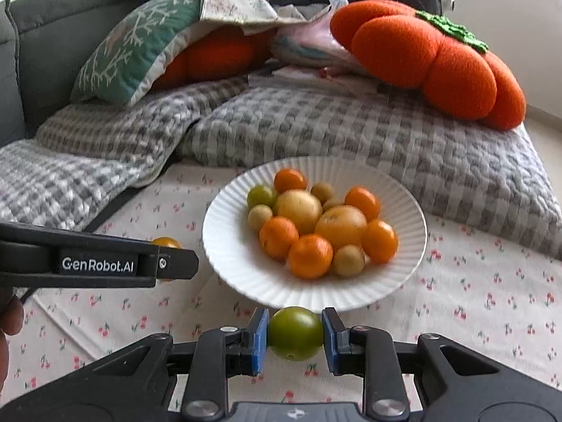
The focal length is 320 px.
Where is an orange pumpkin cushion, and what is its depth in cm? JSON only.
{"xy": [433, 60], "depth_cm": 35.5}
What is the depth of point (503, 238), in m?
0.321
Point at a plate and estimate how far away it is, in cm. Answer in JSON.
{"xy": [408, 217], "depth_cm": 29.7}
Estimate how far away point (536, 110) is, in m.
1.589
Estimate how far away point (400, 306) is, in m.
0.268
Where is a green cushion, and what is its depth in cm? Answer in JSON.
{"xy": [140, 51], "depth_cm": 42.2}
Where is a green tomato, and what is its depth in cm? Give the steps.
Pixel: (295, 332)
Edges: (295, 307), (295, 361)
Size in pixels = 361 - 307 = 54 px
Actual size ≈ 2.3 cm
Depth = focal length · actual size / size in pixels = 320 · 2.3 / 54 = 13.6 cm
